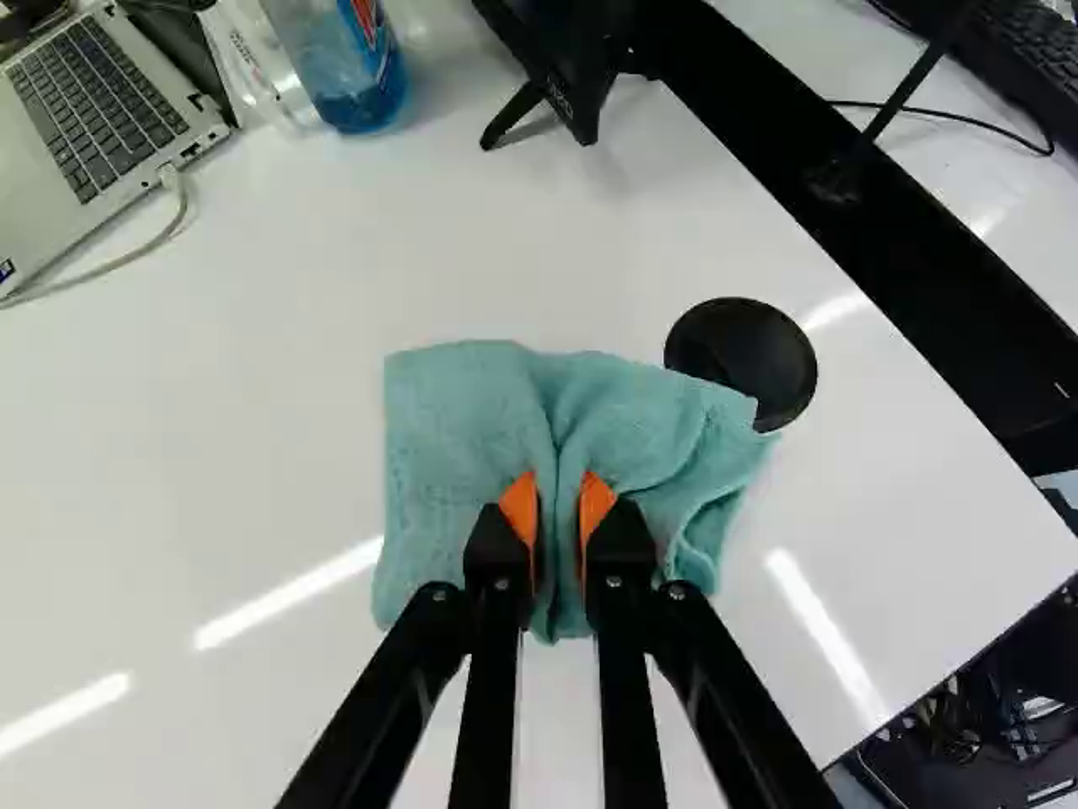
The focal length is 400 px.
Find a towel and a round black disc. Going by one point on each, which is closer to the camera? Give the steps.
Towel: pixel (450, 444), depth ≈ 20.4 cm
Round black disc: pixel (743, 358), depth ≈ 24.0 cm
Compare the depths: 20.4 < 24.0
Answer: towel
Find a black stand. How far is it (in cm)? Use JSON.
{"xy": [566, 59], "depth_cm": 21.7}
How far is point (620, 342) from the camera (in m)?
0.247
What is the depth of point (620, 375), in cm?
21.2
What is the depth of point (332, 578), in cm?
21.0
